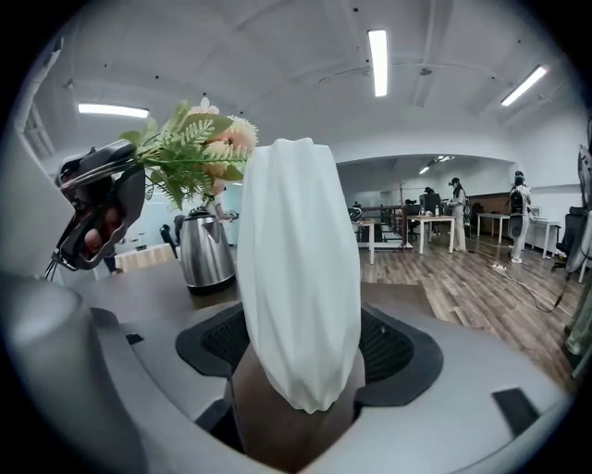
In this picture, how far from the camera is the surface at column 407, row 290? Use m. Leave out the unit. 0.24
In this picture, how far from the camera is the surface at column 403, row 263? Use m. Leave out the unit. 1.92
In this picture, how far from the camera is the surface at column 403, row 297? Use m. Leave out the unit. 0.22
